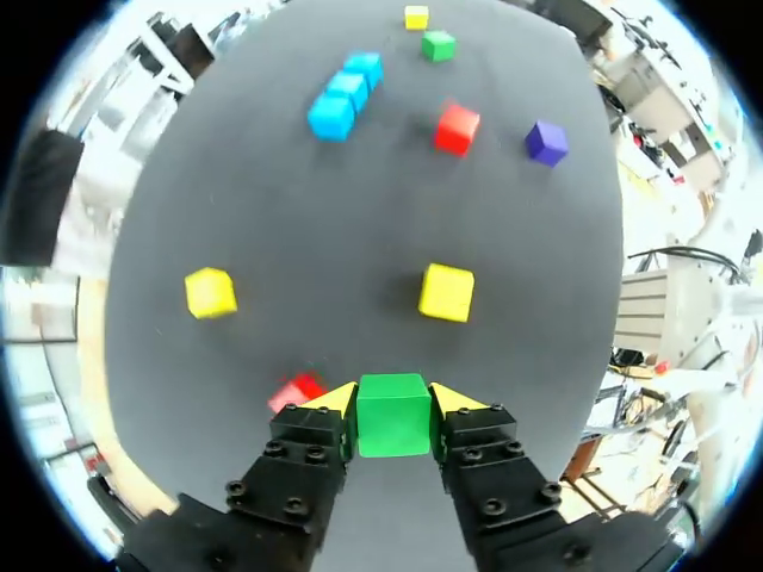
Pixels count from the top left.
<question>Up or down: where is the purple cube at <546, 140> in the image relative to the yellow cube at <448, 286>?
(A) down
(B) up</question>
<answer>B</answer>
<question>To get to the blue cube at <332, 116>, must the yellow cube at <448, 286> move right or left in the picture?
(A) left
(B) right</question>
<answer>A</answer>
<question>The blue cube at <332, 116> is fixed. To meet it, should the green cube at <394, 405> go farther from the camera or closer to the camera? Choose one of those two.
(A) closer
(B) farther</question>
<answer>B</answer>
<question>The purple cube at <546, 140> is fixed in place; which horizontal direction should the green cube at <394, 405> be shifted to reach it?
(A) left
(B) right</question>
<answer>B</answer>
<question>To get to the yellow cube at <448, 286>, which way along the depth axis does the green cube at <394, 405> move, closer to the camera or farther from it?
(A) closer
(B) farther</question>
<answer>B</answer>
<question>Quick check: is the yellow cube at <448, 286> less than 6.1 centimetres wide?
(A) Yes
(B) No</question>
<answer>A</answer>
